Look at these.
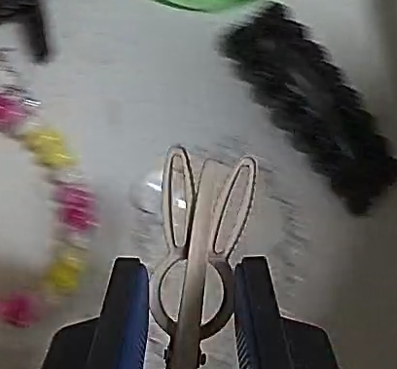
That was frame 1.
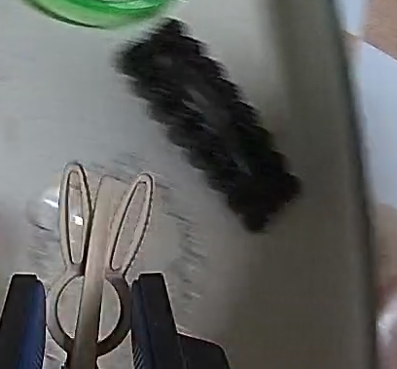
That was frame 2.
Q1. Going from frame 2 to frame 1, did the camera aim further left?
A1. yes

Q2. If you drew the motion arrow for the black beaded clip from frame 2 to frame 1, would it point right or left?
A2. right

